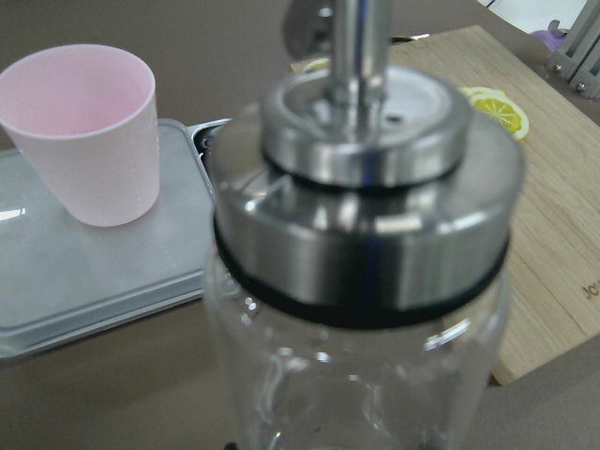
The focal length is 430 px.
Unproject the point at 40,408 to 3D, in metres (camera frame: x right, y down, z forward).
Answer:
(-0.144, 0.102, 0.239)

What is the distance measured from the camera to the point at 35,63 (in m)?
0.224

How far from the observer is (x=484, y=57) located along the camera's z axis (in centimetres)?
45.1

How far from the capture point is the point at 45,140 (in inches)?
7.49

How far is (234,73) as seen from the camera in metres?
0.429

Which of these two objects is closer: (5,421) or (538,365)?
(5,421)

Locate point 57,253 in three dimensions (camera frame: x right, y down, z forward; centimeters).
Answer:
(-14.3, 1.8, 25.4)

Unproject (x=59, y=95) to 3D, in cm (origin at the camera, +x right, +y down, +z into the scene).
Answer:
(-13.4, -7.1, 24.0)

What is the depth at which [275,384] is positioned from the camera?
0.799 ft

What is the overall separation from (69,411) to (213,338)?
86 millimetres

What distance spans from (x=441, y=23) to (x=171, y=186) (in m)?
0.401

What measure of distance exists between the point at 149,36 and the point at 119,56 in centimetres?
25.3

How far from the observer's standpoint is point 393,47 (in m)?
0.450

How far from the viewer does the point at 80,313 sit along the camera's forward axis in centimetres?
23.4

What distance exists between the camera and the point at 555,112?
1.332 ft

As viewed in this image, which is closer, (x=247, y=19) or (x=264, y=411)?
(x=264, y=411)

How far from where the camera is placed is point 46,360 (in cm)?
25.4

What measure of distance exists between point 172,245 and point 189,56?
0.255 meters

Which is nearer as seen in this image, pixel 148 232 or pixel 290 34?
pixel 148 232

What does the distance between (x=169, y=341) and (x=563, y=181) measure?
0.326 m

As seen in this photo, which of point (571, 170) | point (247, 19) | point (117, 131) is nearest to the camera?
point (117, 131)

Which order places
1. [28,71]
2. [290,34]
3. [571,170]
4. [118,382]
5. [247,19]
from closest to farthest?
[28,71] < [118,382] < [571,170] < [290,34] < [247,19]

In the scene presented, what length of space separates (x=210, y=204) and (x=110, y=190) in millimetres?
68
